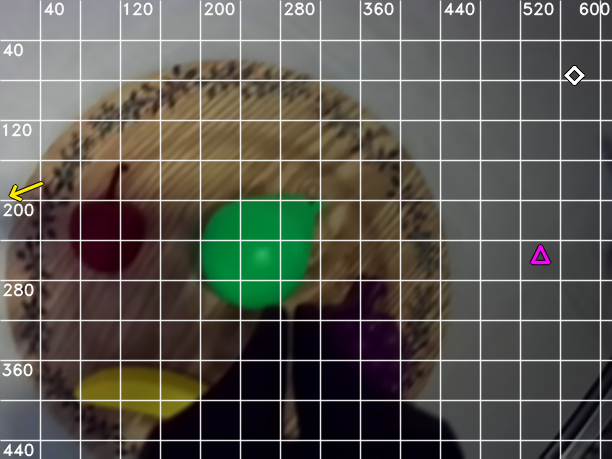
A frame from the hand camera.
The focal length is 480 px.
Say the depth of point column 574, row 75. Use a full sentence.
From the look of it, point column 574, row 75 is 0.405 m from the camera.
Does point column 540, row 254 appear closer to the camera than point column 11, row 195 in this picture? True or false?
False.
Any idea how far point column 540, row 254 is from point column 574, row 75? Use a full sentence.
The 3D distance between point column 540, row 254 and point column 574, row 75 comes to 0.190 m.
